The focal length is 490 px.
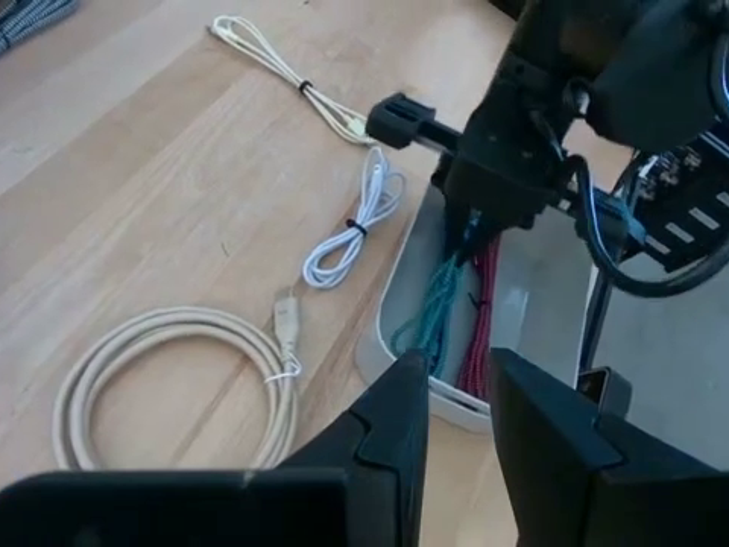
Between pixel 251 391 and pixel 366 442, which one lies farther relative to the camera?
pixel 251 391

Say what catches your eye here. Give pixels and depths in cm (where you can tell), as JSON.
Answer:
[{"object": "tray", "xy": [398, 328], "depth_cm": 37.0}, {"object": "cable", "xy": [441, 304]}]

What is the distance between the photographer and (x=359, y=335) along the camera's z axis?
366 mm

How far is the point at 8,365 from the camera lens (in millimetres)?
299

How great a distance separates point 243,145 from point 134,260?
0.126 metres

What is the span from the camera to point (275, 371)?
12.79 inches

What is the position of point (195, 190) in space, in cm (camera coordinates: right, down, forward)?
(-12.4, -6.1, 37.8)

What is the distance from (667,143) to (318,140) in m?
0.286

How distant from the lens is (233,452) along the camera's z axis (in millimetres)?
311

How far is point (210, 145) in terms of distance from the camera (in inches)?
15.63

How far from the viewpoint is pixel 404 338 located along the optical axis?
14.51 inches

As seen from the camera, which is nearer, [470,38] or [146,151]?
[146,151]

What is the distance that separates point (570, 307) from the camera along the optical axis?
14.03 inches

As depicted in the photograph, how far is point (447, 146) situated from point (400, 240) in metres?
0.108

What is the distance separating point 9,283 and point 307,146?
22.8 centimetres

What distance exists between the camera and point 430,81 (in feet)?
1.642

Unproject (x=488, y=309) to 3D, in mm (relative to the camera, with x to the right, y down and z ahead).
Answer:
(99, 28, 384)

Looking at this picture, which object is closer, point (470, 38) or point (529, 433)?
point (529, 433)
